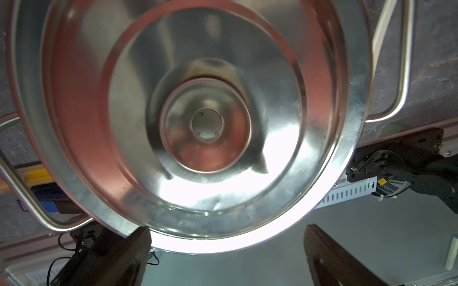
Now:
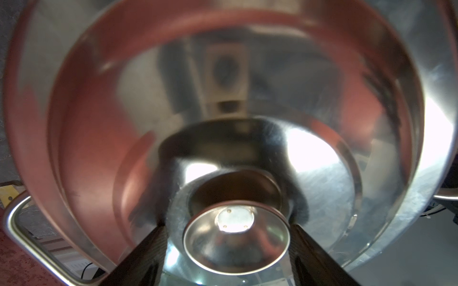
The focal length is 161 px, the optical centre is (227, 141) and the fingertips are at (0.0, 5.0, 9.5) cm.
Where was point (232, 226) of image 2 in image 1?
[205, 133]
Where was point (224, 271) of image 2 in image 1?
[206, 170]
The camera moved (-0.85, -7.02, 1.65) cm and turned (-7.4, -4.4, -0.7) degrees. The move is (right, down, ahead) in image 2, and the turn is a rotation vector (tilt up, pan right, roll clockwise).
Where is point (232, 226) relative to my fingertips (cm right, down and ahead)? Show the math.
Same point in image 1: (205, 133)
Lens distortion: small
With the camera's turn undone = (205, 133) rotated by (7.4, 4.4, 0.7) degrees = (217, 112)
Shift in y = 112 - 226 = -114 px
Pixels from centre = 112 - 141 = -29 px
Depth = (focal length * move down - pixels from centre * move ahead) / shift = (161 * (-7.02) - (-29) * 1.65) / (-114) = (-1130.22 - (-47.85)) / (-114) = -1082.37 / (-114) = 9.5 cm
Right of the camera ≈ 0.3 cm
Down from the camera ≈ 4.7 cm
Offset = (right, down, depth) - fingertips = (0.3, 4.7, 9.5) - (0.0, 5.0, 9.5) = (0.3, -0.3, 0.0) cm
Between the fingers? yes
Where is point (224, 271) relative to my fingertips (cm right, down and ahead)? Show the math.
Same point in image 1: (206, 170)
Lens distortion: small
With the camera's turn undone = (206, 170) rotated by (7.4, 4.4, 0.7) degrees = (218, 149)
Shift in y = 149 - 271 = -122 px
Pixels from centre = 149 - 141 = 8 px
Depth = (focal length * move down - pixels from centre * move ahead) / shift = (161 * (-7.02) - 8 * 1.65) / (-122) = (-1130.22 - 13.2) / (-122) = -1143.42 / (-122) = 9.4 cm
Right of the camera ≈ -0.2 cm
Down from the camera ≈ 7.0 cm
Offset = (right, down, depth) - fingertips = (-0.2, 7.0, 9.4) - (0.0, 5.0, 9.5) = (-0.2, 2.0, -0.1) cm
Between the fingers? maybe
